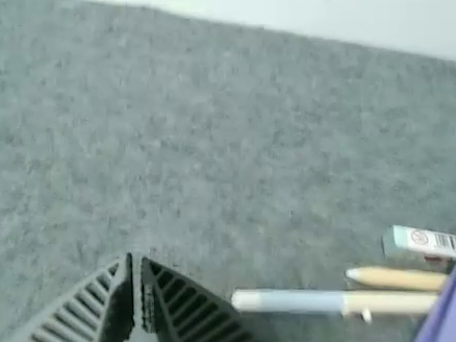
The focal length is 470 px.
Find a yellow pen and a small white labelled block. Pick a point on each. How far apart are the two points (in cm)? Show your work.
Yellow pen: pixel (396, 276), depth ≈ 28.3 cm
Small white labelled block: pixel (426, 243), depth ≈ 28.9 cm
Offset in the image plane ≈ 2.9 cm
Depth offset = 28.9 - 28.3 = 0.6 cm
Straight-line distance = sqrt(offset in the image plane^2 + depth offset^2) = sqrt(2.9^2 + 0.6^2) = 3.0 cm
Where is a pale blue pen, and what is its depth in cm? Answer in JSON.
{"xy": [308, 302], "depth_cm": 26.4}
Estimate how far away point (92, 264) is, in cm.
27.6
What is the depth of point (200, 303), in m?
0.115
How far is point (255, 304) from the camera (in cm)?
26.2
